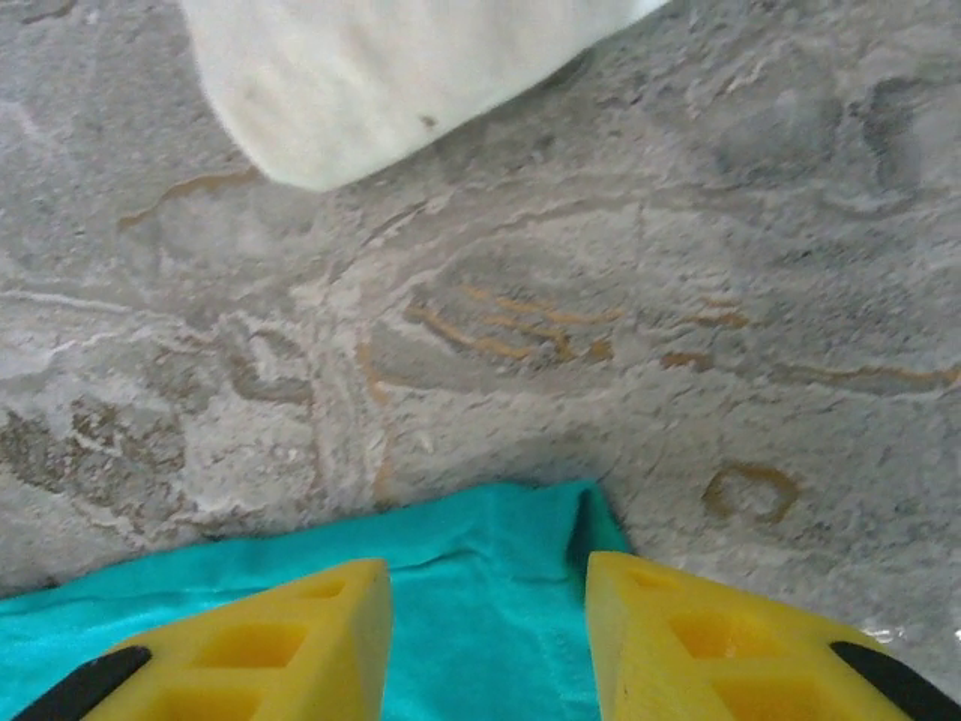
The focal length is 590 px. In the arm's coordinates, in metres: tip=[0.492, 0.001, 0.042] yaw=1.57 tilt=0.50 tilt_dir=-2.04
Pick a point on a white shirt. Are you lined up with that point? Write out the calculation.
White shirt: at (376, 75)
Spot straight below the gripper: (532, 529)
Offset right in the picture ≈ -0.018 m
Offset up in the picture ≈ 0.078 m
Picture right, in the arm's axes = (cos(yaw), sin(yaw)) = (cos(1.57), sin(1.57)) = (0.001, 1.000)
Picture up, in the arm's axes = (-sin(yaw), cos(yaw)) = (-1.000, 0.001)
Move = offset right × picture right + offset up × picture up = -0.018 × (0.001, 1.000) + 0.078 × (-1.000, 0.001) = (-0.078, -0.018) m
New position = tip + move = (0.492, 0.001) + (-0.078, -0.018) = (0.414, -0.017) m
Length of the move = √((-0.078)² + (-0.018)²) = 0.080 m
Lined up (within 0.02 m)? 0.080 ≥ 0.02, so no
